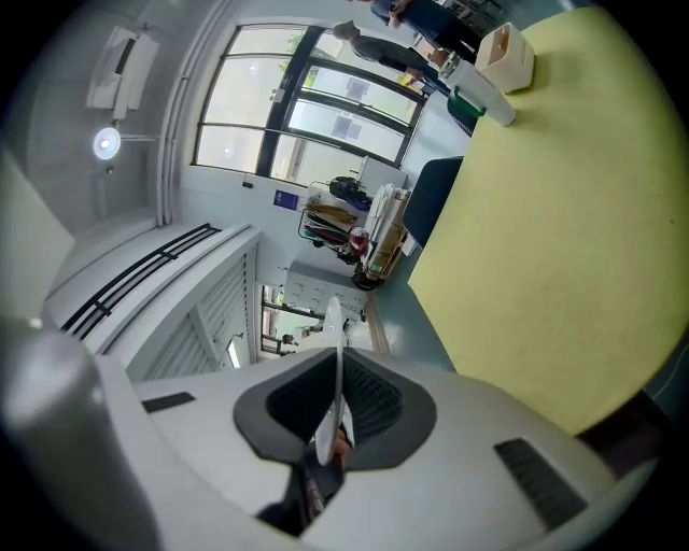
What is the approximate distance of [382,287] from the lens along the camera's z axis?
249.2 centimetres

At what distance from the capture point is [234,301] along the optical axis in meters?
3.206

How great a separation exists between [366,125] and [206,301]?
416.3 centimetres

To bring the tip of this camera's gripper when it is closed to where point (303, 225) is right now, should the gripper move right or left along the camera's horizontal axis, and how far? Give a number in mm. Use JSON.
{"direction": "left", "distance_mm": 715}

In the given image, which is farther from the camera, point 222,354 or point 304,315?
point 304,315

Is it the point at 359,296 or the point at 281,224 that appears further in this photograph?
the point at 359,296

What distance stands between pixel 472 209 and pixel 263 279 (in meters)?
4.061

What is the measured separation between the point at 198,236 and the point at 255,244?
1.204 m

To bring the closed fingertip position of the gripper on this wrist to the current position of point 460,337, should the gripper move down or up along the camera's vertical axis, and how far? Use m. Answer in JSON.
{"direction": "down", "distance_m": 0.107}

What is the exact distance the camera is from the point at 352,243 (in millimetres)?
2315

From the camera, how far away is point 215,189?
263.8 centimetres

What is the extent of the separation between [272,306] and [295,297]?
5.017ft

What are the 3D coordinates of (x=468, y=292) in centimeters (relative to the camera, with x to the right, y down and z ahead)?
(32.0, 4.9, 35.2)

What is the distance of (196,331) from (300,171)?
3303 mm

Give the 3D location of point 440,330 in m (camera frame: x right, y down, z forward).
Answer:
(0.278, 0.164, 0.406)

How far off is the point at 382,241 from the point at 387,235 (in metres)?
0.101

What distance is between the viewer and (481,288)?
31.7 cm

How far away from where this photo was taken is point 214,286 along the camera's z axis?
2.336 metres

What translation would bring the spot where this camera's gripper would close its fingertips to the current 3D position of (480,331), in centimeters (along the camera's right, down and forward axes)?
(31.8, 8.0, 18.4)

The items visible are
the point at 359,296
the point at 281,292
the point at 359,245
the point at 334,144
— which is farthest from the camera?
the point at 281,292

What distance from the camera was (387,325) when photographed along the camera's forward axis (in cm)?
207.4

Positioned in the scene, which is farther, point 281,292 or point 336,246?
point 281,292

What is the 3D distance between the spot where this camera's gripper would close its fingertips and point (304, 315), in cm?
488.6

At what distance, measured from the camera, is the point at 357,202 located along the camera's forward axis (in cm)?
255.5

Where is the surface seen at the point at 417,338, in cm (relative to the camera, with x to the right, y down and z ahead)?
(71.9, 63.2, 142.8)

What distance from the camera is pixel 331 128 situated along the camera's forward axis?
2.437m

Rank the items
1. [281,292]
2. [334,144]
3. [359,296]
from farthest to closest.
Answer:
[281,292] > [359,296] > [334,144]
